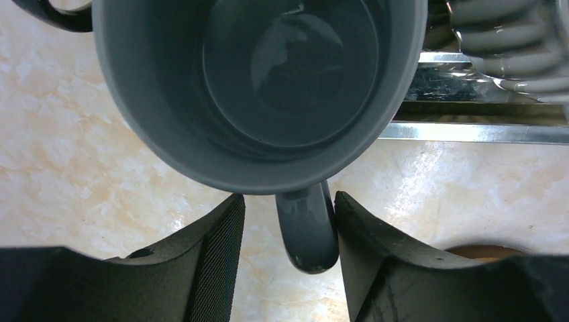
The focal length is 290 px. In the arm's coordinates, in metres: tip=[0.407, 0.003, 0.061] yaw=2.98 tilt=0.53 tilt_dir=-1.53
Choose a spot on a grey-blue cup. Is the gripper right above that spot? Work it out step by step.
Grey-blue cup: at (257, 84)
Where the gripper would land: (289, 198)
Error right in the image: about -0.016 m
Error up in the image: about 0.057 m
Image right, in the arm's axes = (cos(yaw), sin(yaw)) = (cos(2.98), sin(2.98)) = (-0.987, 0.161)
Image up, in the arm's axes = (-sin(yaw), cos(yaw)) = (-0.161, -0.987)
Move = error right * image right + error up * image up = -0.016 * (-0.987, 0.161) + 0.057 * (-0.161, -0.987) = (0.007, -0.059) m
New position = tip + move = (0.407, 0.003) + (0.007, -0.059) = (0.414, -0.056) m
Distance to move = sqrt(0.007^2 + (-0.059)^2) = 0.059 m
Lined up (within 0.02 m)? 0.059 >= 0.02, so no
